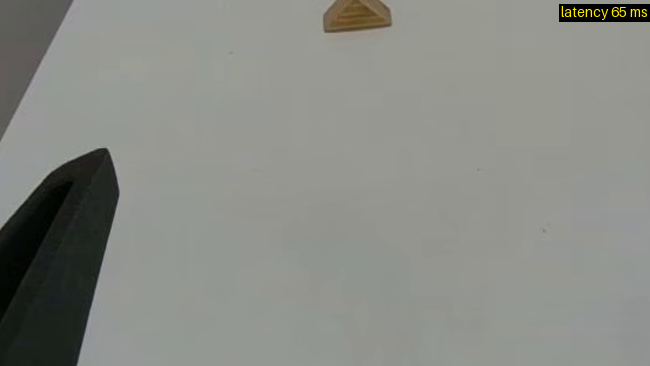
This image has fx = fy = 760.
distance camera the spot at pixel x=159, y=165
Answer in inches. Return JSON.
{"value_in": 17.8}
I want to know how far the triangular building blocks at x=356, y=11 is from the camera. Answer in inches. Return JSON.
{"value_in": 20.9}
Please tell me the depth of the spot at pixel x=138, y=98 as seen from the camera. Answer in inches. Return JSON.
{"value_in": 20.0}
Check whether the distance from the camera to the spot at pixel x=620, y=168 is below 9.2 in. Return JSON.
{"value": false}
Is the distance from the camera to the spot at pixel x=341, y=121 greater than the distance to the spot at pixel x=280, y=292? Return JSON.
{"value": true}
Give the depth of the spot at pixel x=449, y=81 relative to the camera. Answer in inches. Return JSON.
{"value_in": 18.9}
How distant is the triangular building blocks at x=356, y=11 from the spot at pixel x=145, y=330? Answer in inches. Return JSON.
{"value_in": 10.8}
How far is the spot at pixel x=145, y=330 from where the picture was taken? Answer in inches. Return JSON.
{"value_in": 14.3}
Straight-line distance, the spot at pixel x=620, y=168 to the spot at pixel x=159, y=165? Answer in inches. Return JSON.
{"value_in": 10.3}
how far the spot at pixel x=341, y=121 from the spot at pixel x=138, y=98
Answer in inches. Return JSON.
{"value_in": 5.6}
